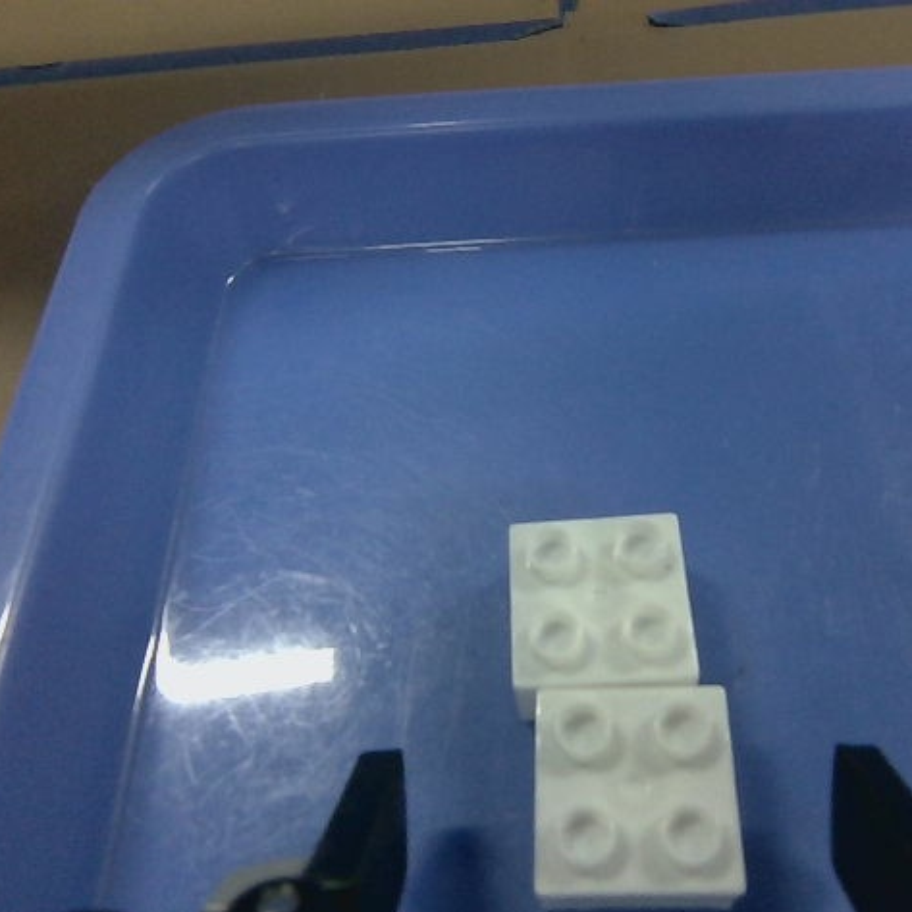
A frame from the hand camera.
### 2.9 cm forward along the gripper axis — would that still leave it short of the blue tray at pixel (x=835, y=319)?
yes

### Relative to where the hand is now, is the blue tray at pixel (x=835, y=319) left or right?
right

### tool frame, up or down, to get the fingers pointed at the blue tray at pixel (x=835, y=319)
up

